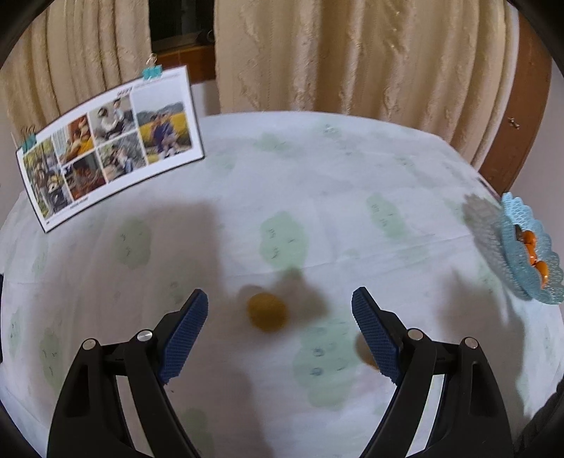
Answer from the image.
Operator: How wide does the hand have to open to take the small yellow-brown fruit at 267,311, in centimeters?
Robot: That'd be about 2.9 cm.
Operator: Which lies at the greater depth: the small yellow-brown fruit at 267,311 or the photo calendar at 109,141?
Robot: That's the photo calendar.
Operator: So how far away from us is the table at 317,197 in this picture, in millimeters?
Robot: Maybe 236 mm.
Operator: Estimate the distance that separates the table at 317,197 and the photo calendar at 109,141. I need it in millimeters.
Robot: That's roughly 279 mm.
